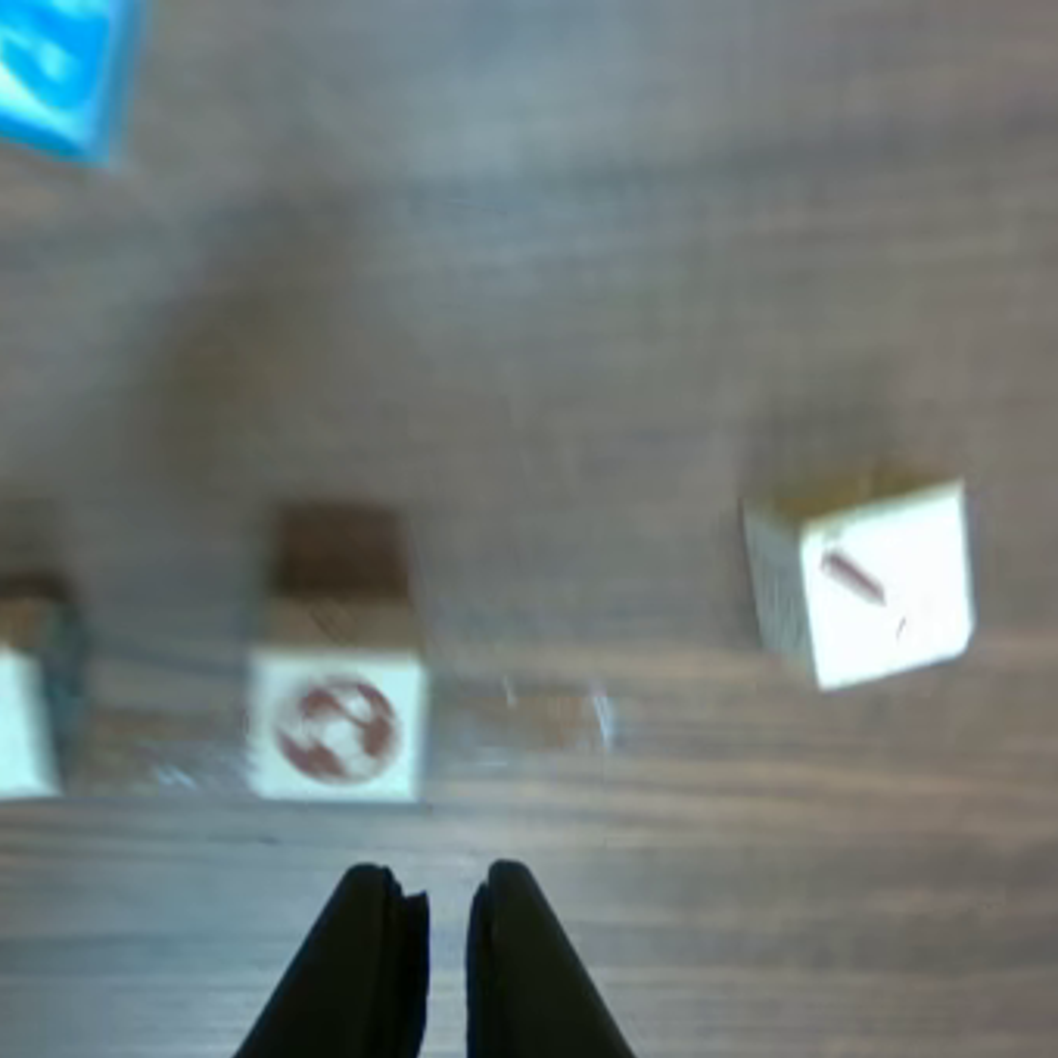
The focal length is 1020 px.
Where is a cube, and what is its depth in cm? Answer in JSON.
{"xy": [860, 539], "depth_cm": 18.3}
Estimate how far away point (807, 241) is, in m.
0.194
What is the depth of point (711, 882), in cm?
23.8
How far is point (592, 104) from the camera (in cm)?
18.4
